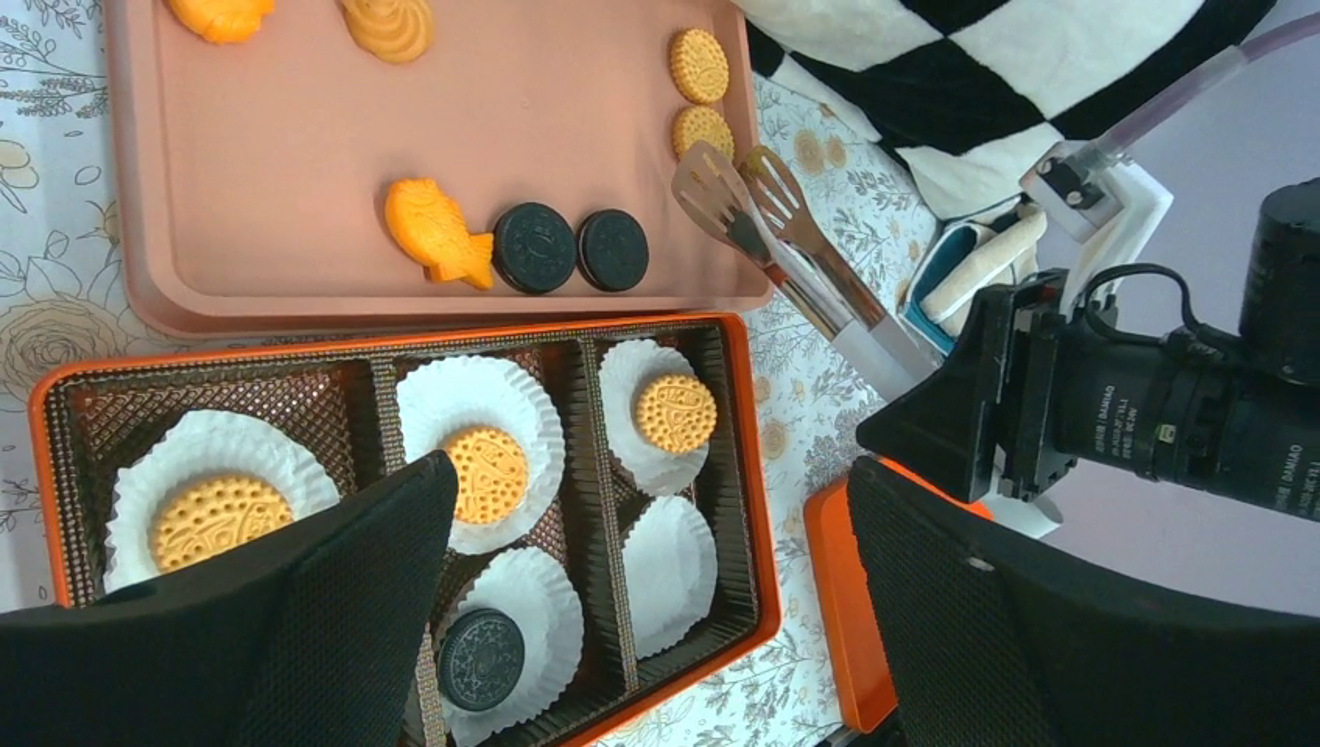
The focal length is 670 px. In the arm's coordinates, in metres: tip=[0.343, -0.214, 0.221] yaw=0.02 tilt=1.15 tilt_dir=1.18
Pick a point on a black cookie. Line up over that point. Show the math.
Black cookie: at (534, 232)
Where the gripper would land: (361, 461)
Offset right in the image ≈ 0.072 m
Offset up in the image ≈ 0.117 m
Image right, in the arm's axes = (cos(yaw), sin(yaw)) = (cos(0.02), sin(0.02)) = (1.000, 0.020)
Image up, in the arm's axes = (-sin(yaw), cos(yaw)) = (-0.020, 1.000)
Move = offset right × image right + offset up × image up = 0.072 × (1.000, 0.020) + 0.117 × (-0.020, 1.000) = (0.070, 0.118) m
New position = tip + move = (0.343, -0.214) + (0.070, 0.118) = (0.413, -0.096) m
Distance to move = √(0.070² + 0.118²) = 0.137 m
Lined up to begin with (within 0.02 m)? 0.137 ≥ 0.02, so no
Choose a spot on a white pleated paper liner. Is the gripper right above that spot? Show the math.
White pleated paper liner: at (217, 444)
Where the gripper would land: (361, 461)
Offset right in the image ≈ -0.055 m
Offset up in the image ≈ 0.006 m
Image right, in the arm's axes = (cos(yaw), sin(yaw)) = (cos(0.02), sin(0.02)) = (1.000, 0.020)
Image up, in the arm's axes = (-sin(yaw), cos(yaw)) = (-0.020, 1.000)
Move = offset right × image right + offset up × image up = -0.055 × (1.000, 0.020) + 0.006 × (-0.020, 1.000) = (-0.055, 0.005) m
New position = tip + move = (0.343, -0.214) + (-0.055, 0.005) = (0.288, -0.209) m
Distance to move = √((-0.055)² + 0.005²) = 0.055 m
Lined up (within 0.02 m)? 0.055 ≥ 0.02, so no
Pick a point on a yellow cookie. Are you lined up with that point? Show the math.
Yellow cookie: at (226, 509)
Where the gripper would land: (361, 461)
Offset right in the image ≈ -0.050 m
Offset up in the image ≈ -0.020 m
Image right, in the arm's axes = (cos(yaw), sin(yaw)) = (cos(0.02), sin(0.02)) = (1.000, 0.020)
Image up, in the arm's axes = (-sin(yaw), cos(yaw)) = (-0.020, 1.000)
Move = offset right × image right + offset up × image up = -0.050 × (1.000, 0.020) + (-0.020) × (-0.020, 1.000) = (-0.050, -0.021) m
New position = tip + move = (0.343, -0.214) + (-0.050, -0.021) = (0.293, -0.235) m
Distance to move = √((-0.050)² + (-0.021)²) = 0.054 m
Lined up (within 0.02 m)? 0.054 ≥ 0.02, so no
